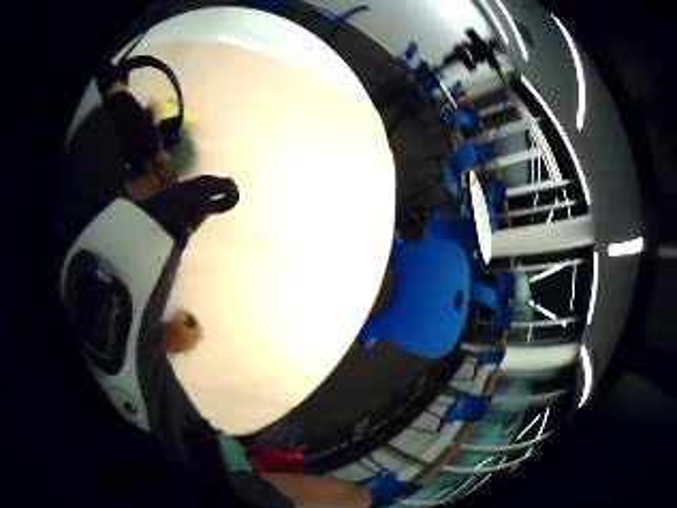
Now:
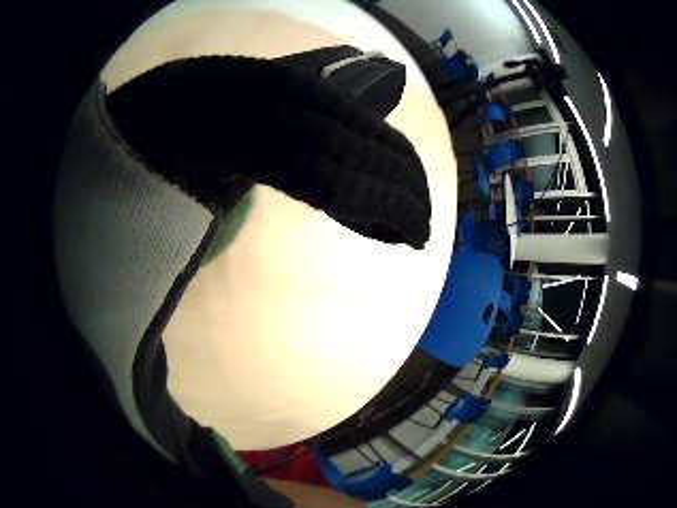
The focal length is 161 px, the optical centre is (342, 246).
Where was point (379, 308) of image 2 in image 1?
[301, 267]
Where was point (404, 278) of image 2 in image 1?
[329, 243]
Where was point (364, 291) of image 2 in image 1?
[281, 247]
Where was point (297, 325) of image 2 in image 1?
[217, 267]
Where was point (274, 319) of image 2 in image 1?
[198, 257]
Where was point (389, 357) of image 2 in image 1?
[328, 329]
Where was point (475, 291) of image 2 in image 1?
[438, 276]
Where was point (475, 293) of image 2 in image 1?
[438, 278]
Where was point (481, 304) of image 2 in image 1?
[447, 288]
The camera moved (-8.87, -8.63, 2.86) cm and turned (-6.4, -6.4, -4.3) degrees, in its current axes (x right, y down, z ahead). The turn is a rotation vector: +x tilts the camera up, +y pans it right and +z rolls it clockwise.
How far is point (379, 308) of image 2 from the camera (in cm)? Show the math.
Match in image 1: (301, 267)
Lens distortion: small
Without the rotation = (301, 267) rotated by (6.4, 6.4, 4.3) degrees = (319, 246)
Shift in y = 246 - 308 = -62 px
Pixels from centre = 246 - 246 = 0 px
Depth = (focal length * move down - pixels from centre * move ahead) / shift = (161 * (-8.63) - 0 * 2.86) / (-62) = (-1389.43 - 0) / (-62) = -1389.43 / (-62) = 22.4 cm
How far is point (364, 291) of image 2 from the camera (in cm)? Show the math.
Match in image 1: (281, 247)
Lens distortion: small
Without the rotation = (281, 247) rotated by (6.4, 6.4, 4.3) degrees = (301, 225)
Shift in y = 225 - 291 = -66 px
Pixels from centre = 225 - 246 = -21 px
Depth = (focal length * move down - pixels from centre * move ahead) / shift = (161 * (-8.63) - (-21) * 2.86) / (-66) = (-1389.43 - (-60.06)) / (-66) = -1329.37 / (-66) = 20.1 cm
